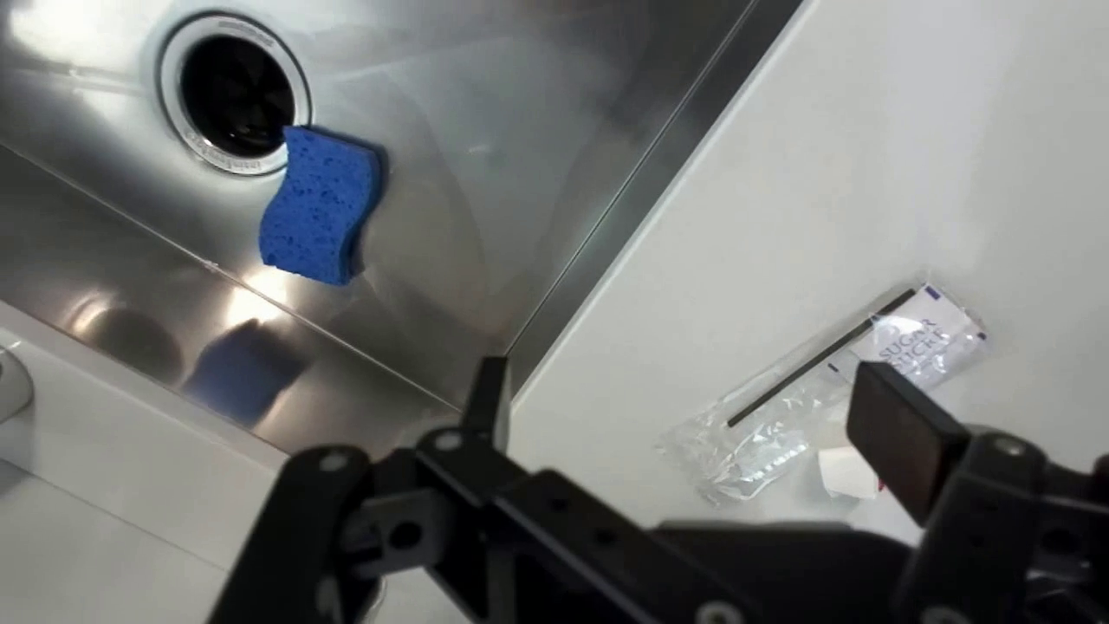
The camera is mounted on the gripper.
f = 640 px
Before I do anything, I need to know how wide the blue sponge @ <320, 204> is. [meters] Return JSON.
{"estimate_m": 0.074}
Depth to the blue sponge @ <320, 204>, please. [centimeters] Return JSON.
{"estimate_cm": 48.7}
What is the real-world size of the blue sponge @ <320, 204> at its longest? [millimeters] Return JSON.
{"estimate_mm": 117}
